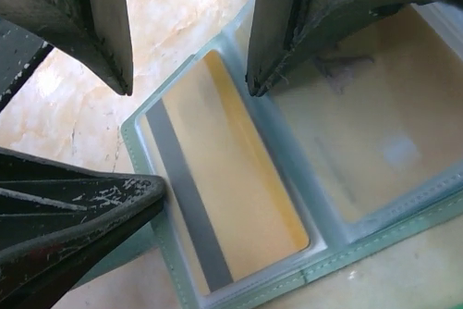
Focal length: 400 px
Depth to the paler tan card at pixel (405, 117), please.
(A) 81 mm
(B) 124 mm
(B) 124 mm
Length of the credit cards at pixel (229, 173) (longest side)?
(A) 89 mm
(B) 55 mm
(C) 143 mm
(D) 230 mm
(A) 89 mm
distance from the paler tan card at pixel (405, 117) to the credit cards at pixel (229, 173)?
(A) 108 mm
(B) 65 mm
(B) 65 mm
